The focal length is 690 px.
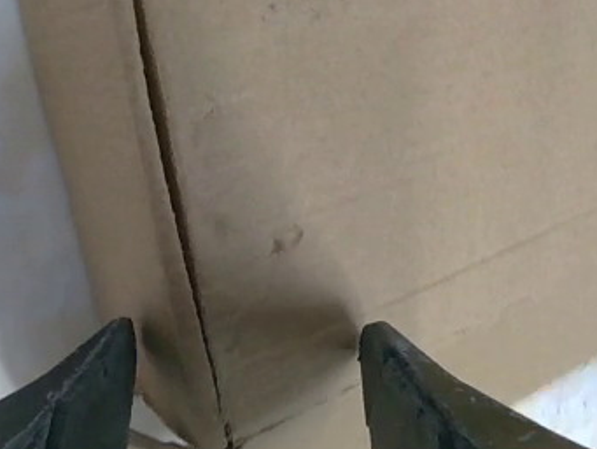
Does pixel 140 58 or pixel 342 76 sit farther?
pixel 342 76

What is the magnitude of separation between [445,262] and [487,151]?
30 millimetres

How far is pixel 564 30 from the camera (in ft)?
0.62

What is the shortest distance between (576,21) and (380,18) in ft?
0.24

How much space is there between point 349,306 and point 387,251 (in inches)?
0.63

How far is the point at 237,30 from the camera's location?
5.03 inches

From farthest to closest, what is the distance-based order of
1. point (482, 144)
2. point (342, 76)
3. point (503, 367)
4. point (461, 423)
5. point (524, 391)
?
point (524, 391) > point (503, 367) > point (482, 144) > point (342, 76) > point (461, 423)

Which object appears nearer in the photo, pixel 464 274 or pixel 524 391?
pixel 464 274

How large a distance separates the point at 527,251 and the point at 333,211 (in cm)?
7.9

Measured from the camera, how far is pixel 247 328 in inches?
5.52

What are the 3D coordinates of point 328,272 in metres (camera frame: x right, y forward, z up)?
(0.006, 0.152, -0.011)

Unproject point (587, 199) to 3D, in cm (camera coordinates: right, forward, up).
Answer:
(8.8, 21.6, 0.8)

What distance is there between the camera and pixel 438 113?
16.4 centimetres

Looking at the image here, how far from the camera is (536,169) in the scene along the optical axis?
0.19m

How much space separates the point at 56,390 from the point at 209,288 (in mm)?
39

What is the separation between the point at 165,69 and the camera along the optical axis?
120mm

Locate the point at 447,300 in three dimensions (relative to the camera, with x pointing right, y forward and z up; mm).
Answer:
(39, 182, -20)

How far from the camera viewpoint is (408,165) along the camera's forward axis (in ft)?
0.53

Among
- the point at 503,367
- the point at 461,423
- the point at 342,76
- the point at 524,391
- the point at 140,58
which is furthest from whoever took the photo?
the point at 524,391

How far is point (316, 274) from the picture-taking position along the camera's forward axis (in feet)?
0.49

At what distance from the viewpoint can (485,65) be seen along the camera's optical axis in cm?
17.3

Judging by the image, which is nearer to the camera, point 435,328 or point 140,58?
point 140,58

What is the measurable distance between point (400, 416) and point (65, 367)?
0.06 m
